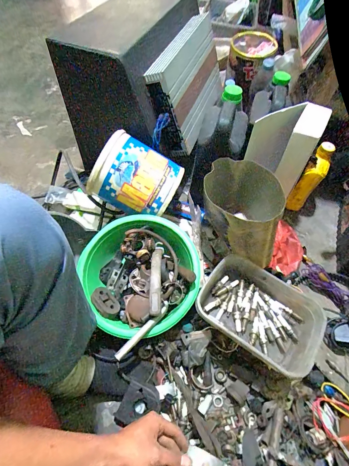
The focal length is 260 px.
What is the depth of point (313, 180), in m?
0.733
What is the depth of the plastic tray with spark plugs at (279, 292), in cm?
56.4
